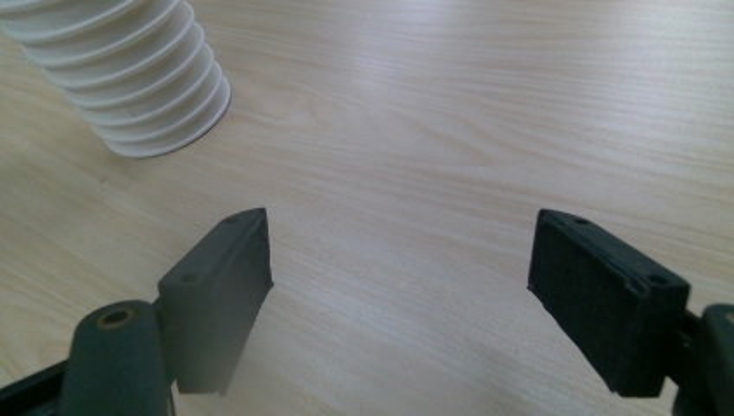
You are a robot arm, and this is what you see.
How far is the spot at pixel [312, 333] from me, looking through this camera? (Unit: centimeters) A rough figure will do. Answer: 15cm, roughly.
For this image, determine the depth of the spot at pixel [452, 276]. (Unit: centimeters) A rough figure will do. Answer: The depth is 16cm.
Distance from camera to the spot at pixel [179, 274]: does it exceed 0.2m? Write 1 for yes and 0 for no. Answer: 0
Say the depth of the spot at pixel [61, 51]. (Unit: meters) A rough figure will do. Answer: I'd estimate 0.18m.
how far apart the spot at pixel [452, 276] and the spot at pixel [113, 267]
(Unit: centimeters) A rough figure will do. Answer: The distance is about 16cm.
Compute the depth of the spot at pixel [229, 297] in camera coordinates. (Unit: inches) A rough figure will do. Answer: Approximately 3in.
